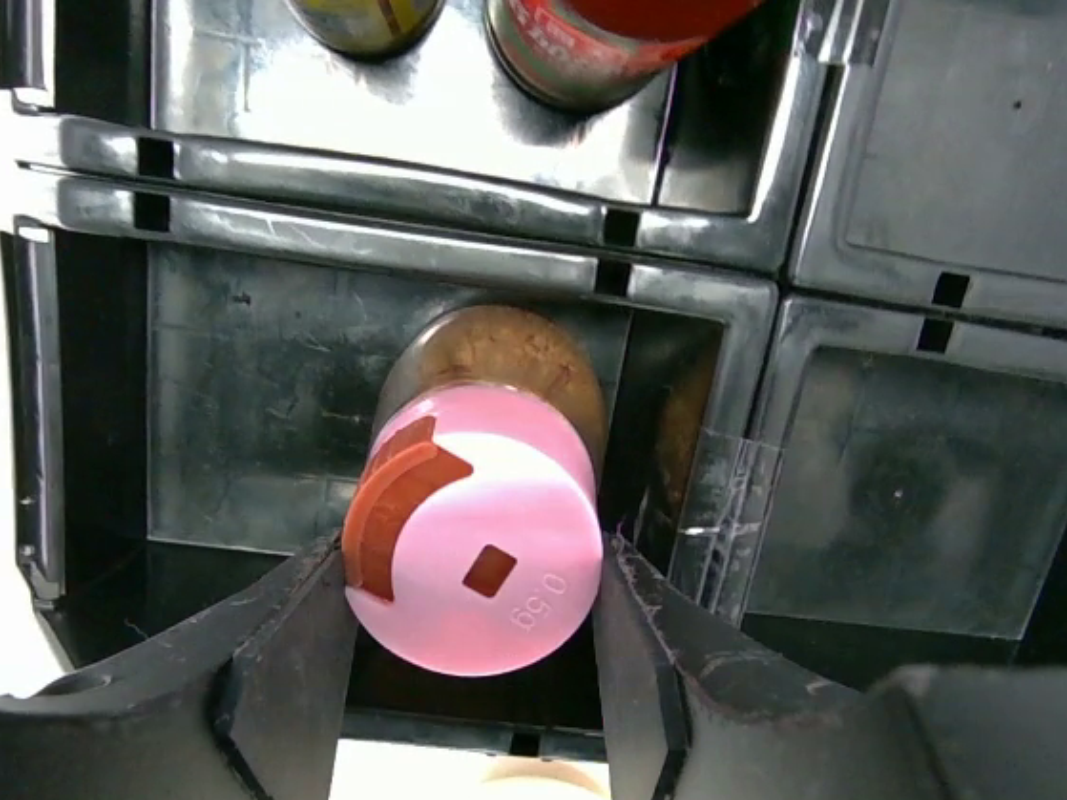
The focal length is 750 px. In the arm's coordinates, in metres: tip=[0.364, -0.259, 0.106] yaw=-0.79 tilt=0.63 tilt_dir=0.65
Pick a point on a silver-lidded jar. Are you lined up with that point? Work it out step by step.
Silver-lidded jar: at (384, 33)
Where the gripper would land if lowered straight down: (475, 549)
Offset right in the image: about -0.017 m
Offset up in the image: about 0.110 m
Image right, in the arm's axes = (cos(yaw), sin(yaw)) = (cos(-0.79), sin(-0.79)) = (0.704, -0.710)
Image up, in the arm's axes = (-sin(yaw), cos(yaw)) = (0.710, 0.704)
Move = offset right * image right + offset up * image up = -0.017 * (0.704, -0.710) + 0.110 * (0.710, 0.704) = (0.066, 0.090) m
New position = tip + move = (0.364, -0.259) + (0.066, 0.090) = (0.430, -0.169) m
Length of the move = sqrt(0.066^2 + 0.090^2) = 0.112 m
Lined up (within 0.02 m)? 0.112 >= 0.02, so no
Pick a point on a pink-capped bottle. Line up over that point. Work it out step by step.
Pink-capped bottle: at (472, 539)
Where the gripper would land if lowered straight down: (475, 549)
Offset right in the image: about -0.002 m
Offset up in the image: about 0.011 m
Image right, in the arm's axes = (cos(yaw), sin(yaw)) = (cos(-0.79), sin(-0.79)) = (0.704, -0.710)
Image up, in the arm's axes = (-sin(yaw), cos(yaw)) = (0.710, 0.704)
Move = offset right * image right + offset up * image up = -0.002 * (0.704, -0.710) + 0.011 * (0.710, 0.704) = (0.006, 0.009) m
New position = tip + move = (0.364, -0.259) + (0.006, 0.009) = (0.370, -0.250) m
Length of the move = sqrt(0.006^2 + 0.009^2) = 0.011 m
Lined up before the move (within 0.02 m)? 0.011 < 0.02, so yes
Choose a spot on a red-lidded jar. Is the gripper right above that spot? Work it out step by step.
Red-lidded jar: at (583, 56)
Where the gripper would land if lowered straight down: (475, 549)
Offset right in the image: about 0.024 m
Offset up in the image: about 0.095 m
Image right, in the arm's axes = (cos(yaw), sin(yaw)) = (cos(-0.79), sin(-0.79)) = (0.704, -0.710)
Image up, in the arm's axes = (-sin(yaw), cos(yaw)) = (0.710, 0.704)
Move = offset right * image right + offset up * image up = 0.024 * (0.704, -0.710) + 0.095 * (0.710, 0.704) = (0.084, 0.050) m
New position = tip + move = (0.364, -0.259) + (0.084, 0.050) = (0.448, -0.209) m
Length of the move = sqrt(0.084^2 + 0.050^2) = 0.098 m
Lined up (within 0.02 m)? 0.098 >= 0.02, so no
